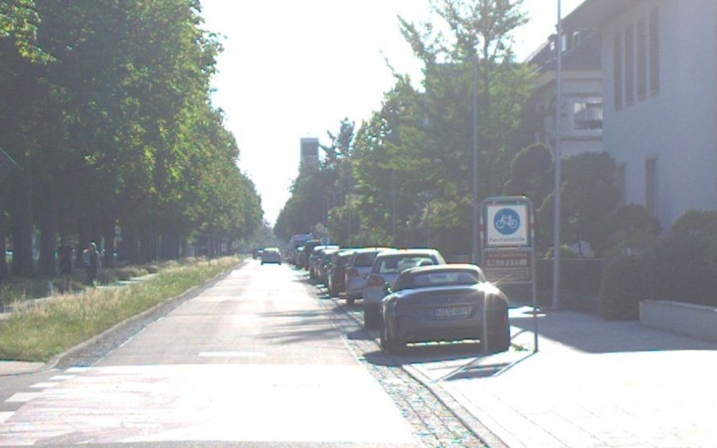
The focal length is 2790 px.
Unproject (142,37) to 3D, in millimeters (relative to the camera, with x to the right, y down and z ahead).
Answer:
(-5324, -4573, 68955)

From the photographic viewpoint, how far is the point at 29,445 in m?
22.1

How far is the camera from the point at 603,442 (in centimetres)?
2174

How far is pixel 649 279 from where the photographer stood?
4772 cm

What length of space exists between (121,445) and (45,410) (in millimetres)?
4439

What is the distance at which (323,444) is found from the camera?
72.2ft

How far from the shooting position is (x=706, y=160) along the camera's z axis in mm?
63662

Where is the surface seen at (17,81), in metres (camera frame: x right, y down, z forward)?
(-8.95, -3.73, 73.28)

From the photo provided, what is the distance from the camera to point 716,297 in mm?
42146

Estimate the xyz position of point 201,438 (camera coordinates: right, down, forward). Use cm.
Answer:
(-126, 172, 2250)

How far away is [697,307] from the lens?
144 ft

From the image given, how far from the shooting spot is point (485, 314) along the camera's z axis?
4183 cm

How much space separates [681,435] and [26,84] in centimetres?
4666

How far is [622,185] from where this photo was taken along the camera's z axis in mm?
64813
